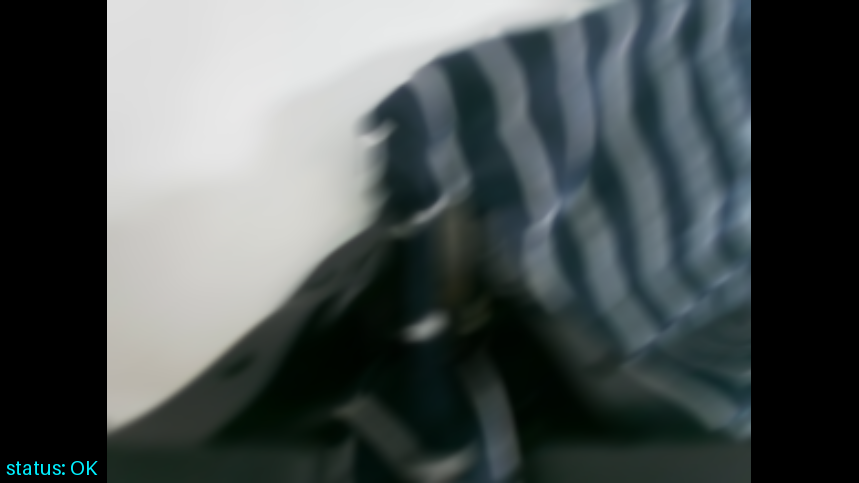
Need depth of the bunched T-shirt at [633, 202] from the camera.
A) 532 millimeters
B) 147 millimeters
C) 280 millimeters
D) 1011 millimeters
B
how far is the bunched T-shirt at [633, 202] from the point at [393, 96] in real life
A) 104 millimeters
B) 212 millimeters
A
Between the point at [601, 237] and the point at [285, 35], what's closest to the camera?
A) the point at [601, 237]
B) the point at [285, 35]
B
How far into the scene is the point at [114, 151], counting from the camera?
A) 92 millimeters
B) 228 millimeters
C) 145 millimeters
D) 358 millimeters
A
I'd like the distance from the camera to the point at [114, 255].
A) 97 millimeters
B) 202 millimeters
A
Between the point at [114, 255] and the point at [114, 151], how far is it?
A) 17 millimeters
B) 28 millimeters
B
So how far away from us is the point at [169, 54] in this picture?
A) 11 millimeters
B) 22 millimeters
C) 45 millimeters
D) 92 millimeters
D
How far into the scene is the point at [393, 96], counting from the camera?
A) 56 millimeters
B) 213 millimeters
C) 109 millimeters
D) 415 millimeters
C
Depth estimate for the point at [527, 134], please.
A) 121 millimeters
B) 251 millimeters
A
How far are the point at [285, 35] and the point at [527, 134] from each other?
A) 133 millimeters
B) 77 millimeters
B
